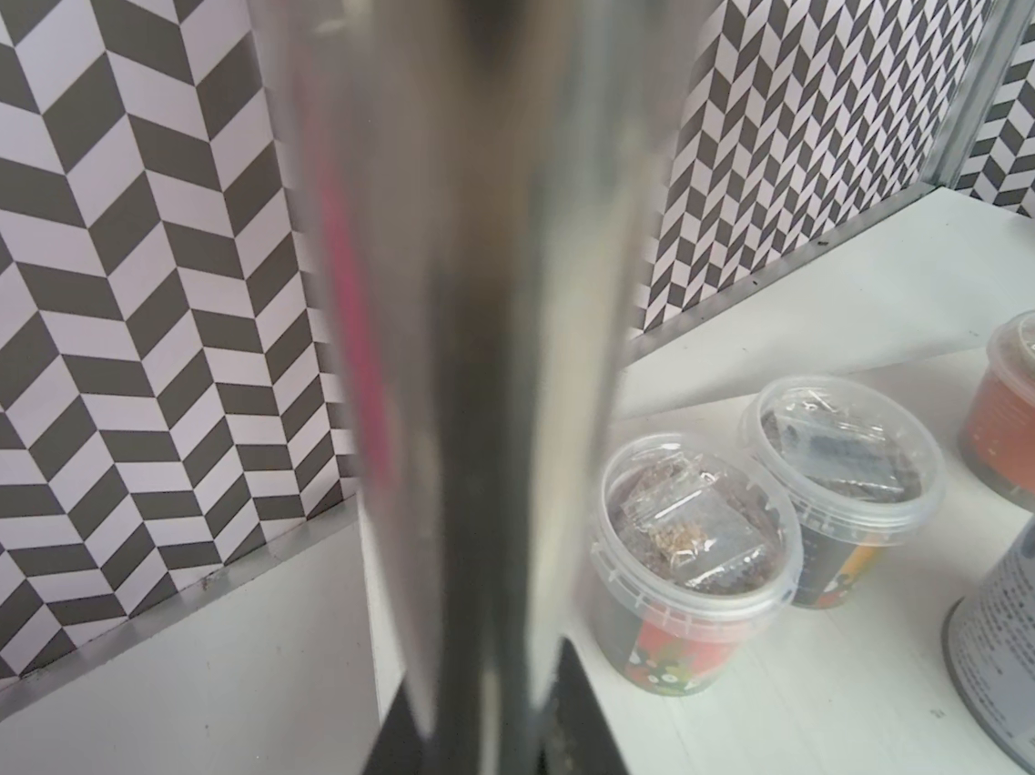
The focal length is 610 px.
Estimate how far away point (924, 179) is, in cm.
73.8
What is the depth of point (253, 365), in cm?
30.6
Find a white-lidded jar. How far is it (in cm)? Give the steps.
Pixel: (857, 463)
Endpoints: (819, 376), (877, 557)
Size in pixels = √((877 − 819)² + (557 − 376)²) = 190 px
Real size ≈ 6.9 cm
Distance from the camera = focal length × real size / size in pixels = 610 × 6.9 / 190 = 22.2 cm
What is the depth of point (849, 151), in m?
0.585
